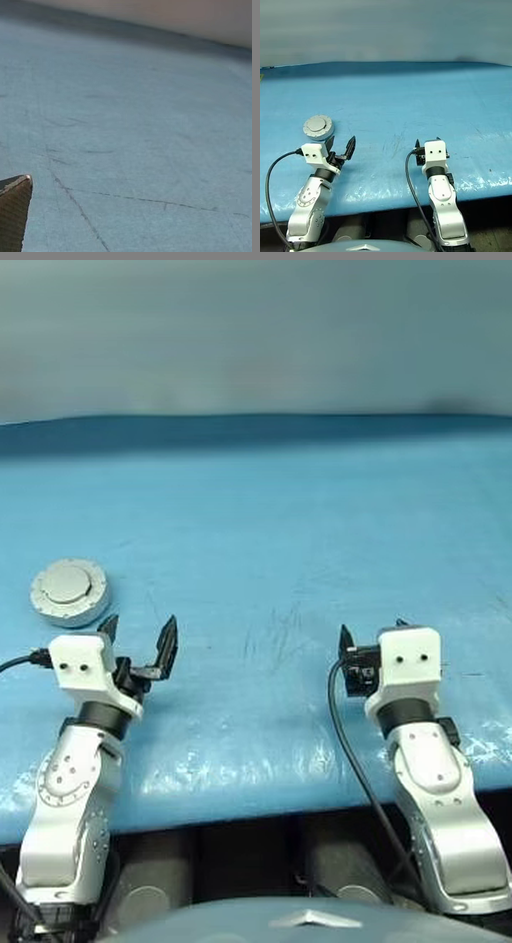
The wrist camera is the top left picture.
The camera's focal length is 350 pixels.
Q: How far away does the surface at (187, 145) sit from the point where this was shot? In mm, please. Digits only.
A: 271
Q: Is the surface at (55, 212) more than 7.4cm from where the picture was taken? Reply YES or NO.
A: YES
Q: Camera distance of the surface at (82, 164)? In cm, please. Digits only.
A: 21.1
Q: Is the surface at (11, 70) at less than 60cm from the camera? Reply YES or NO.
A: YES
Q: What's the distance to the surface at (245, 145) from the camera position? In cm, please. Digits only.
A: 30.0
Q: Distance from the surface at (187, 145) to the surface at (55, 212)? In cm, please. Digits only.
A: 13.5
